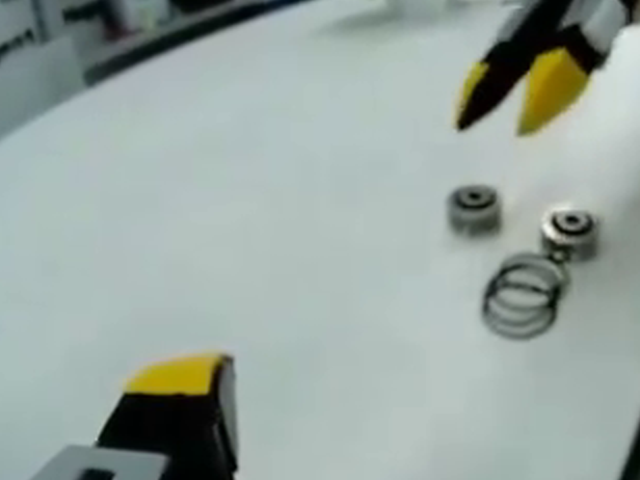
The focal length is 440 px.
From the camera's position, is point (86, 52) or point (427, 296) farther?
point (86, 52)

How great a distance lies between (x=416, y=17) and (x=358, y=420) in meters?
0.89

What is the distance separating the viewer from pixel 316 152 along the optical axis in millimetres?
447

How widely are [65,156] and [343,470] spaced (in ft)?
2.09

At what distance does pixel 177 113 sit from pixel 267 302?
0.46 m

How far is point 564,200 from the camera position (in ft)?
0.98

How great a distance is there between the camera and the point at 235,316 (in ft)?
0.95

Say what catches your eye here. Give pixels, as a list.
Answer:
- rings (528, 294)

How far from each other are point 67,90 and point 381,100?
1.02 meters

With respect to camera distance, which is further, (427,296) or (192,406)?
(427,296)

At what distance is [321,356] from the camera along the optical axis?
0.824 feet

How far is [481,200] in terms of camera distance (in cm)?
29.6

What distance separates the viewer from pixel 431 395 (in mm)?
214

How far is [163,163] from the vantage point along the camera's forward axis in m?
0.51

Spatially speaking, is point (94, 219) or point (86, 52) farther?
point (86, 52)

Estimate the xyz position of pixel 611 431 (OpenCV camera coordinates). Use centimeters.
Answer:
(12.8, 10.0, 16.4)

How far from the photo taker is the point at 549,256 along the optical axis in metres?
0.26

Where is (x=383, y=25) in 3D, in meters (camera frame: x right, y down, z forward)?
(0.122, -0.457, 0.862)
